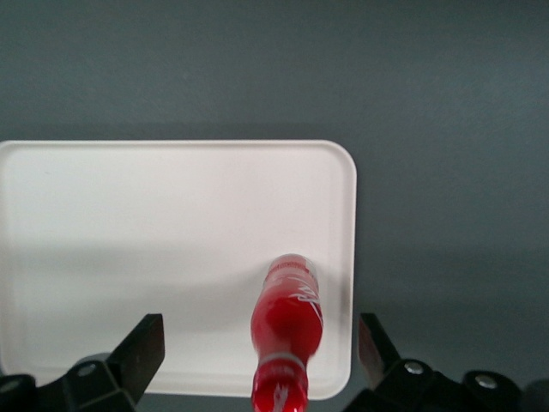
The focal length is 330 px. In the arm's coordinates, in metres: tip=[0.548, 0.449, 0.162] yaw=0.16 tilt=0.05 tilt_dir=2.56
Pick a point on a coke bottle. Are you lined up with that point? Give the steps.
Coke bottle: pixel (288, 312)
Spot straight below the gripper: (276, 241)
Error right in the image ≈ 0.014 m
Error up in the image ≈ -0.019 m
Image right, in the arm's axes = (cos(yaw), sin(yaw)) = (cos(0.16), sin(0.16)) = (0.987, 0.159)
Image up, in the arm's axes = (-sin(yaw), cos(yaw)) = (-0.159, 0.987)
Move = error right × image right + error up × image up = 0.014 × (0.987, 0.159) + (-0.019) × (-0.159, 0.987) = (0.017, -0.017) m
Target = tip + move = (0.548, 0.449) + (0.017, -0.017) = (0.565, 0.432) m
Length of the move = √(0.017² + (-0.017)²) = 0.024 m
Lined up (within 0.02 m)? 0.024 ≥ 0.02, so no
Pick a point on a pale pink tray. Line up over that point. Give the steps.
Pale pink tray: pixel (129, 223)
Spot straight below the gripper: (276, 241)
Error right in the image ≈ -0.153 m
Error up in the image ≈ 0.022 m
Image right, in the arm's axes = (cos(yaw), sin(yaw)) = (cos(0.16), sin(0.16)) = (0.987, 0.159)
Image up, in the arm's axes = (-sin(yaw), cos(yaw)) = (-0.159, 0.987)
Move = error right × image right + error up × image up = -0.153 × (0.987, 0.159) + 0.022 × (-0.159, 0.987) = (-0.155, -0.003) m
Target = tip + move = (0.548, 0.449) + (-0.155, -0.003) = (0.393, 0.446) m
Length of the move = √((-0.155)² + (-0.003)²) = 0.155 m
Lined up already (within 0.02 m)? 0.155 ≥ 0.02, so no
